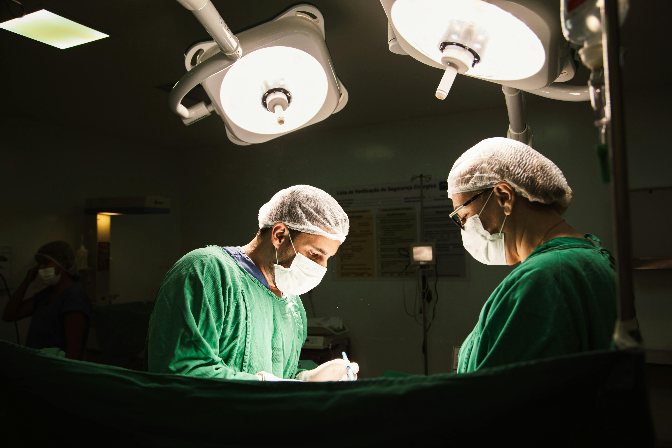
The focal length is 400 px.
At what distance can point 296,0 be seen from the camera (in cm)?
179

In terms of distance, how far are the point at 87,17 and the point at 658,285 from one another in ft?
11.8

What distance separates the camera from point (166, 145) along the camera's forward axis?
3201 mm

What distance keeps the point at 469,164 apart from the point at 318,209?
0.56 m

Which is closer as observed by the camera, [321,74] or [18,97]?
[321,74]

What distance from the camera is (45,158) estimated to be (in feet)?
10.4

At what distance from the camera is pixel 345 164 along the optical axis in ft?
8.04

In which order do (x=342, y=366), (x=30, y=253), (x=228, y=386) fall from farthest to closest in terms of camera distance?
(x=30, y=253) → (x=342, y=366) → (x=228, y=386)

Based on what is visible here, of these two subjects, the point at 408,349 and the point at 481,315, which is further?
the point at 408,349

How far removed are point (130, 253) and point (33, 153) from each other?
1063mm

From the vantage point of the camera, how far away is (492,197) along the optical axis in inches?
42.4

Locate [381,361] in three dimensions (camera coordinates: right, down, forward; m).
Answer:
(0.31, 0.96, 2.77)

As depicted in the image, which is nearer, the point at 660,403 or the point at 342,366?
the point at 342,366

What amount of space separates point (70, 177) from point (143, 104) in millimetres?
1134

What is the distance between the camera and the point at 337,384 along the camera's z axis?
0.58 m

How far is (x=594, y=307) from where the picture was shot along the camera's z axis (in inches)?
31.1

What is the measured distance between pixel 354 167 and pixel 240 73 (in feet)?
5.01

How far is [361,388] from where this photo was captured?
563 mm

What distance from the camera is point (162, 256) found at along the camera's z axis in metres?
3.60

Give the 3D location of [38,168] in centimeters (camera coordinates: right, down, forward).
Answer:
(-236, -44, 315)

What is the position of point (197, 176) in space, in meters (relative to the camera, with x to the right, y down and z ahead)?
(-0.93, -0.32, 2.68)

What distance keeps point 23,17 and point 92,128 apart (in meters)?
1.56

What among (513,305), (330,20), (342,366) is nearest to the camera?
(513,305)
